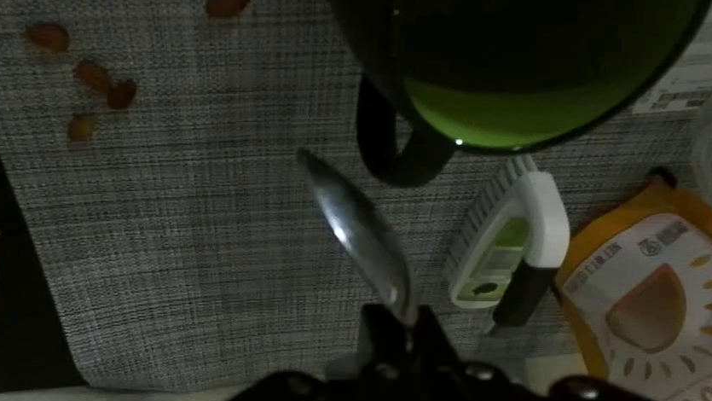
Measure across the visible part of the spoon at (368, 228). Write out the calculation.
Actual size ≈ 1.3 cm
Edge pixels: (342, 246), (383, 218)
Size in pixels = √((383 - 342)² + (246 - 218)²) = 50 px
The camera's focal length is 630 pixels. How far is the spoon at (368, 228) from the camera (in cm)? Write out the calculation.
Distance = focal length × actual size / size in pixels = 630 × 1.3 / 50 = 16.4 cm
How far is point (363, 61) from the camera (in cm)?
19.0
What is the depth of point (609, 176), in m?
0.363
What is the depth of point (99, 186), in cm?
33.9
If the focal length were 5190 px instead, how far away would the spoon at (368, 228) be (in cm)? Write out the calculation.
Distance = focal length × actual size / size in pixels = 5190 × 1.3 / 50 = 134.9 cm
